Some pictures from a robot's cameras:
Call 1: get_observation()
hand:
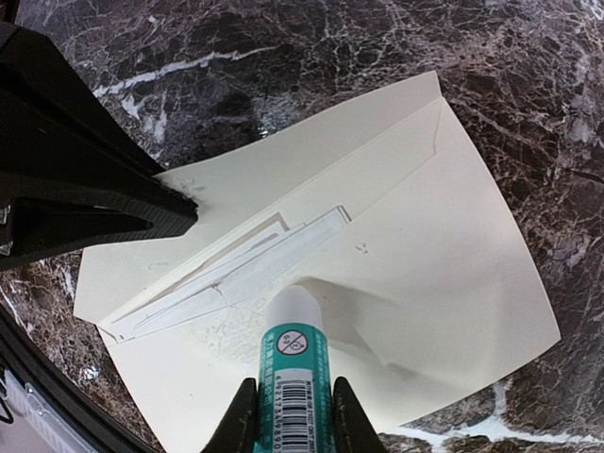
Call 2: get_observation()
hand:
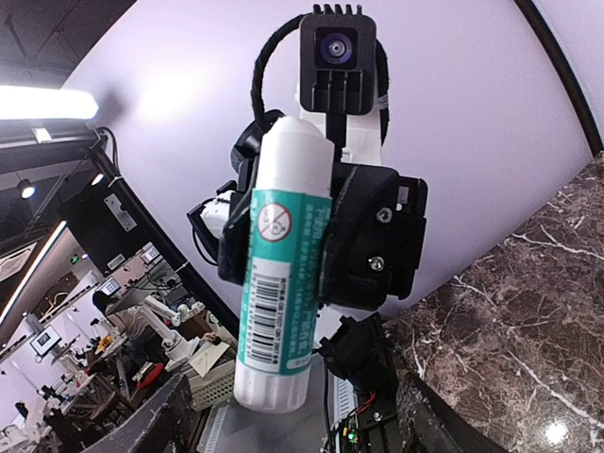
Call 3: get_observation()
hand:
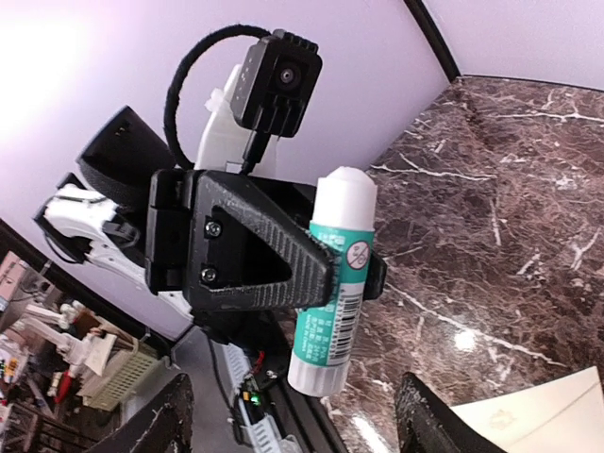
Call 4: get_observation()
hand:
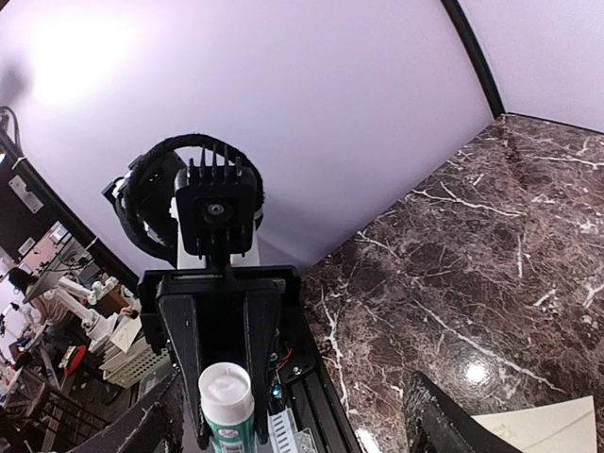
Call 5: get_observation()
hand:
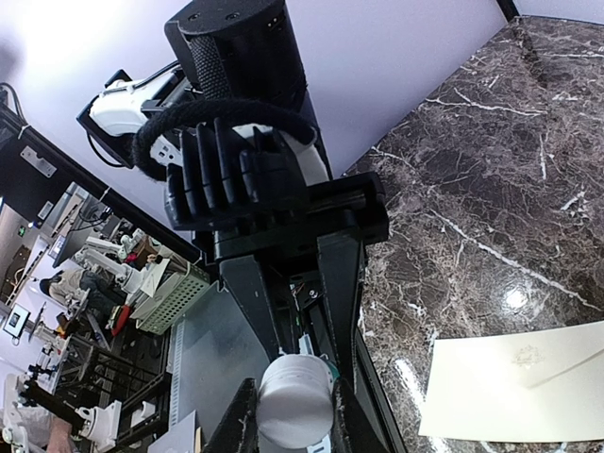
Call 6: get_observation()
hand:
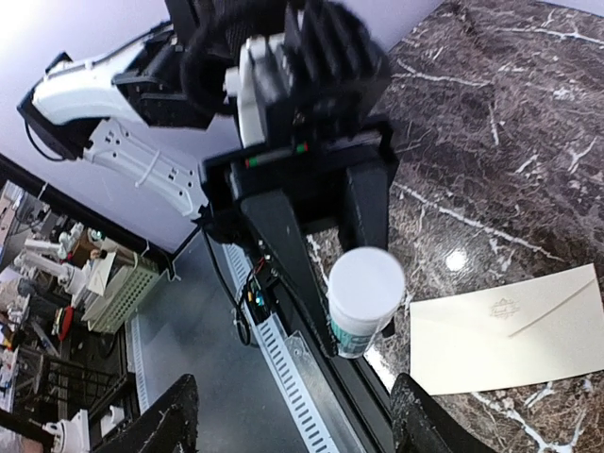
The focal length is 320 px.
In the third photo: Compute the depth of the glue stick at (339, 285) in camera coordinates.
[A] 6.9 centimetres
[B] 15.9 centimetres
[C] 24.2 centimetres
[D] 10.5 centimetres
D
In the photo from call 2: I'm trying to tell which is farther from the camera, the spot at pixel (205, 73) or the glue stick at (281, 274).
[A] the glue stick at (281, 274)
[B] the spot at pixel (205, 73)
B
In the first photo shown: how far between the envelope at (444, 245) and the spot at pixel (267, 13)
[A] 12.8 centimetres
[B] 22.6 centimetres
A
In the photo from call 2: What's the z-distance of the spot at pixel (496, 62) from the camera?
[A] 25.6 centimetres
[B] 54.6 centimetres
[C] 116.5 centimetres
B
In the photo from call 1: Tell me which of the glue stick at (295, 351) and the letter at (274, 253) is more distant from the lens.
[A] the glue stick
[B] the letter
B
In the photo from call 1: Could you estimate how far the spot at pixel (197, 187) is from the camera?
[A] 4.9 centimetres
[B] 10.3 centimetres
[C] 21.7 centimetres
B
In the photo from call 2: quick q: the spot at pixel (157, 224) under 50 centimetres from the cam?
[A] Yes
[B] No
B
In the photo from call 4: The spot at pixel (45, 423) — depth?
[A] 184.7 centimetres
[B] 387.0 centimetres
A
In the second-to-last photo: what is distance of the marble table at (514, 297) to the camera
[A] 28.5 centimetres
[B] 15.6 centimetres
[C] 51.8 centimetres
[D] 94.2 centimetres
A
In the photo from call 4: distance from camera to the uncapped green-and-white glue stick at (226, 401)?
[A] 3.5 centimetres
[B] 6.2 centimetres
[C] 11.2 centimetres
C
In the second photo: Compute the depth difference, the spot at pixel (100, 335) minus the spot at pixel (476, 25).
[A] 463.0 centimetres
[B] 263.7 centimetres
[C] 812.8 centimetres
B
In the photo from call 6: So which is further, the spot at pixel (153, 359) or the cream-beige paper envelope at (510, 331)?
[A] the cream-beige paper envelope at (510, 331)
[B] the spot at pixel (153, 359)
B
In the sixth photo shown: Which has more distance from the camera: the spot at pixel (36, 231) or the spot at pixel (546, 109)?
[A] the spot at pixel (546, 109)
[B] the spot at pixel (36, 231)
B
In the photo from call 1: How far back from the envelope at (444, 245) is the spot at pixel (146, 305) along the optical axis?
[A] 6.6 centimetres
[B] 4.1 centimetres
B
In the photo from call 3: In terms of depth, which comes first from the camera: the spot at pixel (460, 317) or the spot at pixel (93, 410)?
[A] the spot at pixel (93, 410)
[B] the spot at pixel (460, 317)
B
